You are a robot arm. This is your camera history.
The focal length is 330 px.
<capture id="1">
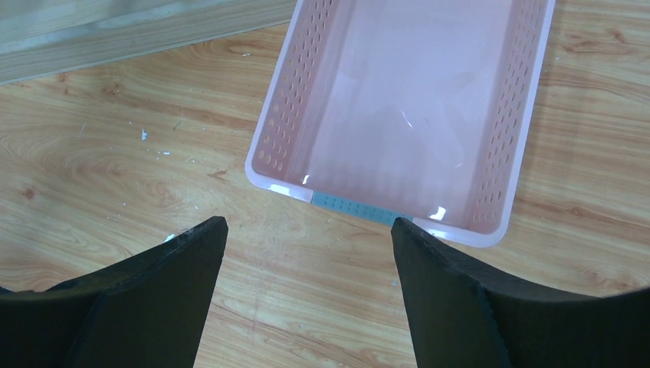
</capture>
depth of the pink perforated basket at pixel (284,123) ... 32.0 cm
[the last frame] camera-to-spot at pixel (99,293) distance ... 6.6 cm
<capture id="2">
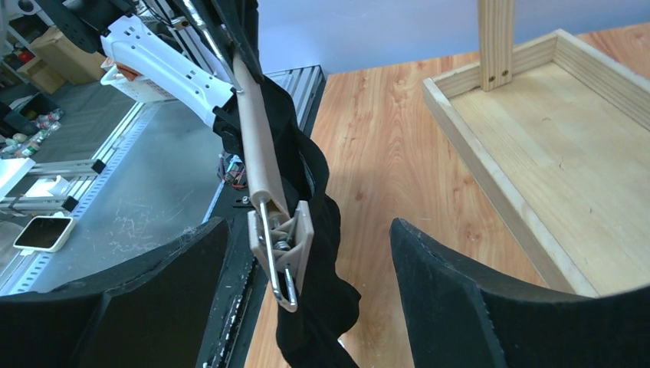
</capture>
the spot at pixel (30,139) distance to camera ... 302.6 cm
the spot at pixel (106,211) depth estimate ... 69.5 cm
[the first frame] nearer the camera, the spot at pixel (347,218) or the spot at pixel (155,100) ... the spot at pixel (347,218)
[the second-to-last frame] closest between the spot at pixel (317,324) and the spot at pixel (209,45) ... the spot at pixel (317,324)
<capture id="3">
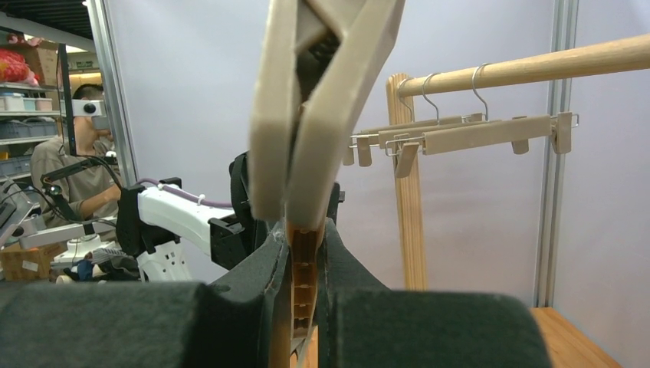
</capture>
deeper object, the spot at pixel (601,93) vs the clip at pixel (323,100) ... the spot at pixel (601,93)
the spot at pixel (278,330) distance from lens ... 6.0 cm
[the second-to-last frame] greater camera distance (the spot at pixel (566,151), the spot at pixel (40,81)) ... the spot at pixel (40,81)
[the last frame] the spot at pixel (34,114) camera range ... 403.7 cm
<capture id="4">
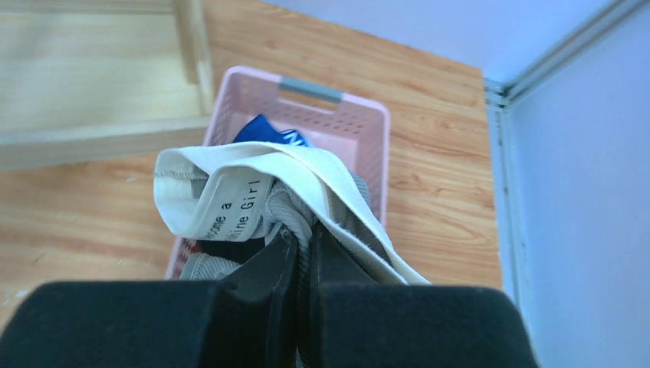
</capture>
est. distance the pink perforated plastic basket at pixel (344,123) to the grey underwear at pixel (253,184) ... 32.3 cm
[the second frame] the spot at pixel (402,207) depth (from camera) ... 47.9 cm
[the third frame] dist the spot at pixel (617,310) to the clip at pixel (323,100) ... 86.3 cm
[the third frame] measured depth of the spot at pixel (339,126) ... 7.2 cm
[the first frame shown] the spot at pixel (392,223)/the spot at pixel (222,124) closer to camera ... the spot at pixel (392,223)
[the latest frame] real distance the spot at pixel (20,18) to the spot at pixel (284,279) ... 56.4 cm
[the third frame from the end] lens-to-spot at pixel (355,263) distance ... 44.7 cm
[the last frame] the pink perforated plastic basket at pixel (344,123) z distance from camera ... 45.8 cm
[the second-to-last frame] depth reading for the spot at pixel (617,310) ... 64.7 cm
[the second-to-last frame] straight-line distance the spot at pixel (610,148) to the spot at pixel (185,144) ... 91.1 cm
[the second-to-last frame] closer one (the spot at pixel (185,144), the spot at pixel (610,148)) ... the spot at pixel (610,148)
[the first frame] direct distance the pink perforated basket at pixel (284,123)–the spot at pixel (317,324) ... 20.0 cm
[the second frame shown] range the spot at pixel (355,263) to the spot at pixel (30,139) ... 380.5 cm
